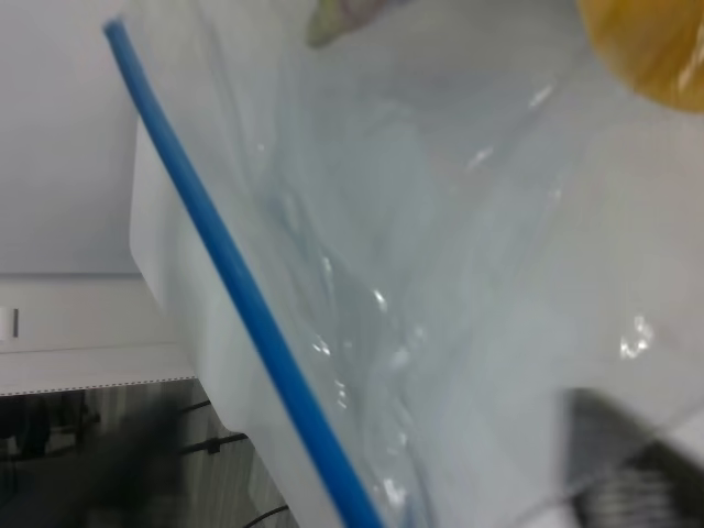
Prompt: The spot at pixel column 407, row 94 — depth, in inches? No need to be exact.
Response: 12 in.

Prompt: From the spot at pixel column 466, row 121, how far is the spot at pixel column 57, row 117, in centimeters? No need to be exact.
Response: 58 cm.

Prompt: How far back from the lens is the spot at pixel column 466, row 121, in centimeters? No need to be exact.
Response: 29 cm.

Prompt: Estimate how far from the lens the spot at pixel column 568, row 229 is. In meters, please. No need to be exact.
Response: 0.25 m.

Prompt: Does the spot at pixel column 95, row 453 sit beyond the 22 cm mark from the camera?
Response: No.

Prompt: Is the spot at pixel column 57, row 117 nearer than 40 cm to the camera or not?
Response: No.

